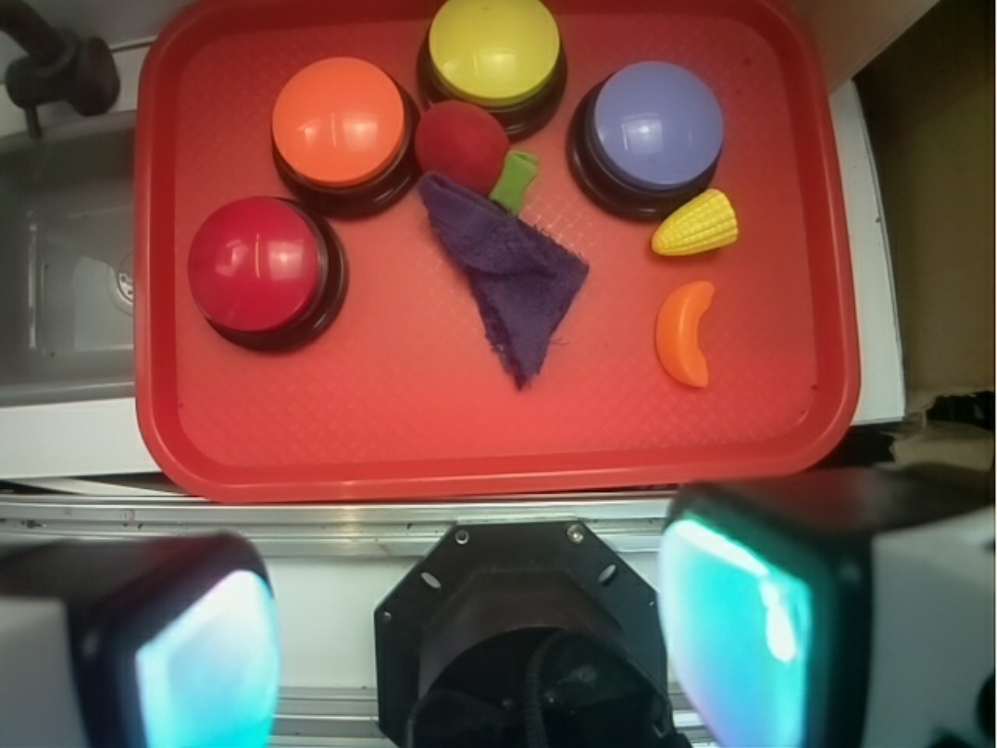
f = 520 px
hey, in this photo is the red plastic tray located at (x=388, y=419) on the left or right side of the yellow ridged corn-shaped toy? Left
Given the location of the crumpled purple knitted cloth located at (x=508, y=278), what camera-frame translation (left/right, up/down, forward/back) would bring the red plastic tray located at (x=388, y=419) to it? Right 6.6 cm, then up 7.6 cm, then back 1.6 cm
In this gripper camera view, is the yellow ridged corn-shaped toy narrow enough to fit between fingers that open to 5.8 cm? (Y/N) Y
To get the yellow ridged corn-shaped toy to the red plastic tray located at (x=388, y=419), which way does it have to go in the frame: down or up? Down
